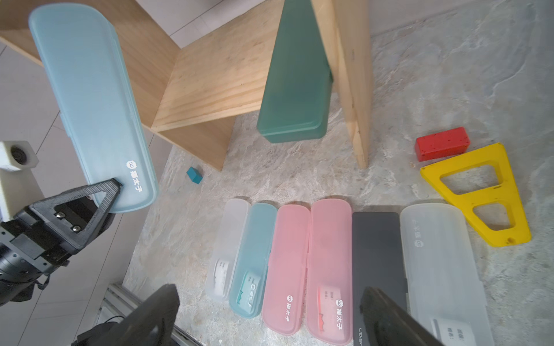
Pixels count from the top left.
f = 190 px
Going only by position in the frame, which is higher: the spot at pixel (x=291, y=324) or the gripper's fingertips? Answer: the gripper's fingertips
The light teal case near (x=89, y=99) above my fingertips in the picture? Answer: yes
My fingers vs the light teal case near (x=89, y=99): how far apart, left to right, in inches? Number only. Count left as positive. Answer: 8.4
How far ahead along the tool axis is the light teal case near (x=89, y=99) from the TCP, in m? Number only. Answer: 0.184
